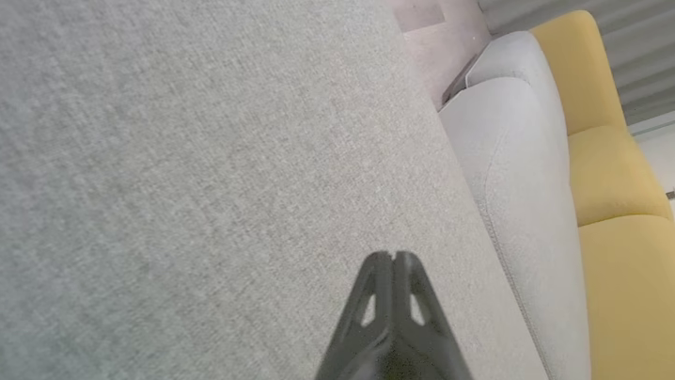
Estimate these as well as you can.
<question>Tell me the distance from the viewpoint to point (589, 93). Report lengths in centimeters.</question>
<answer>253.6 centimeters</answer>
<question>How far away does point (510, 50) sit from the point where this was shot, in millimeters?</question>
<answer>1948 millimeters</answer>
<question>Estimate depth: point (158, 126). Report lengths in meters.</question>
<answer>0.145 meters</answer>
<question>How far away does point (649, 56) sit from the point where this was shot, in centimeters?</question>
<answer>306.2 centimeters</answer>
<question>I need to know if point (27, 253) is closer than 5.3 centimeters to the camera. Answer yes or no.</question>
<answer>no</answer>
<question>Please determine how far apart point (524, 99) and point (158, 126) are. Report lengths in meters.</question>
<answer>1.270 meters</answer>
